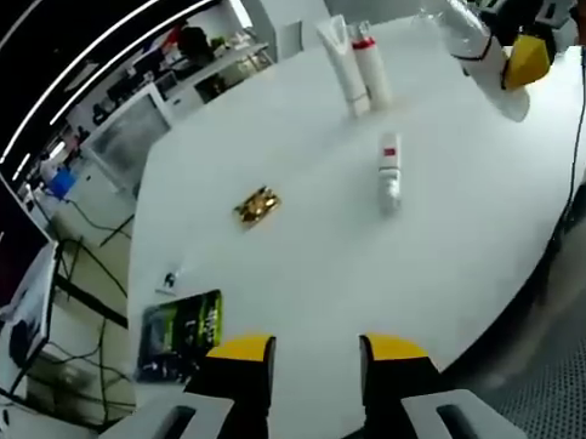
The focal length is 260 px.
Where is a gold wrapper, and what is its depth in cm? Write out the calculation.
Pixel: (256, 206)
Opposite edges: (240, 220), (273, 193)
Span in the image = √((273 − 240)² + (220 − 193)²) = 43 px
Actual span ≈ 6.2 cm
Depth = focal length × actual span / span in the image = 260 × 6.2 / 43 = 37.5 cm
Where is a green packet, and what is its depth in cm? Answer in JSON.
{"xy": [178, 335], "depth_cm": 26.7}
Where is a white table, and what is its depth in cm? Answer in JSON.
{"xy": [314, 245], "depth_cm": 28.6}
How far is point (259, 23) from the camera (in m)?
2.284
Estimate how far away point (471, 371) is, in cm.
14.6
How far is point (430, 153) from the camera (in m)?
0.311
